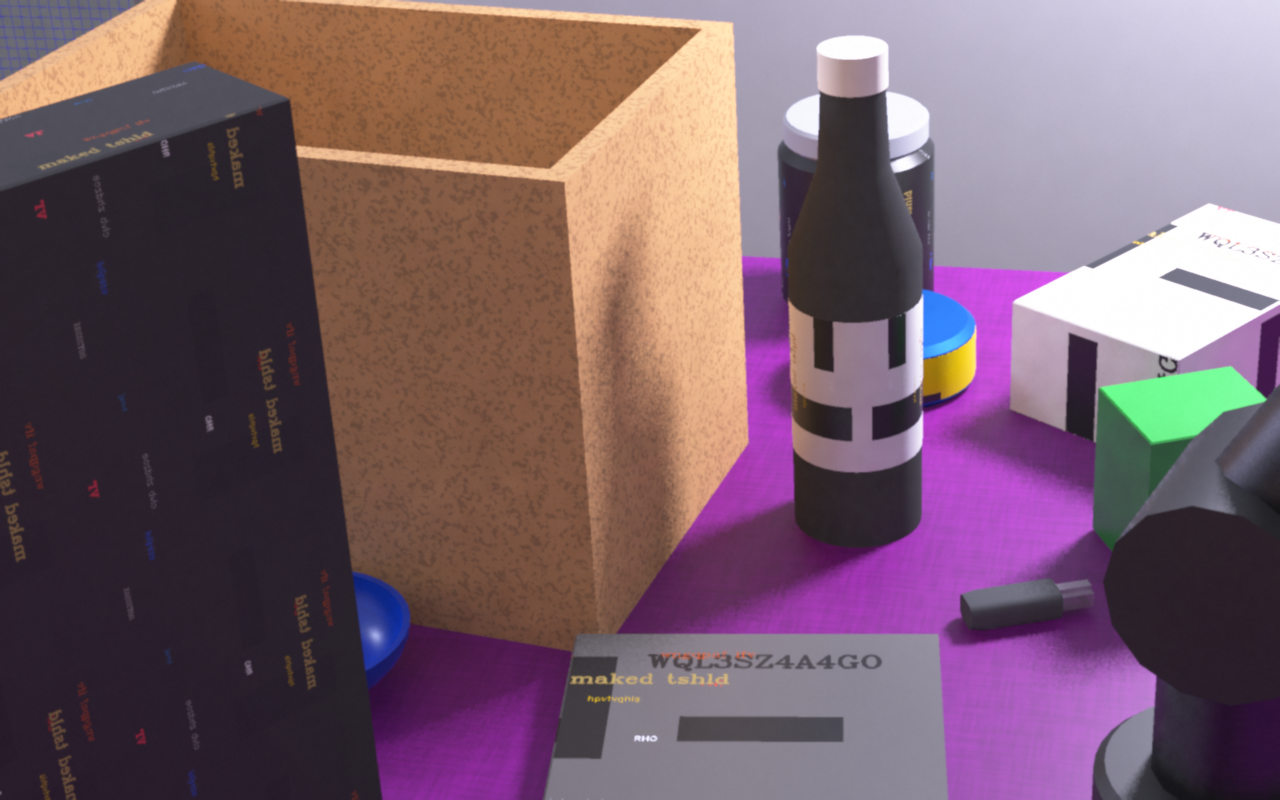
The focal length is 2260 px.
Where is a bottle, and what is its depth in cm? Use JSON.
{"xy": [855, 318], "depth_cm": 99.3}
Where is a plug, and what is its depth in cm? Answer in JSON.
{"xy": [1023, 603], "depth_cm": 97.5}
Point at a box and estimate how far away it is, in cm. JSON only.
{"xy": [1151, 317], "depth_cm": 110.4}
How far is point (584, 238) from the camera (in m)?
0.904
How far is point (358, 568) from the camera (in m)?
1.006
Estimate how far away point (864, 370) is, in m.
1.004
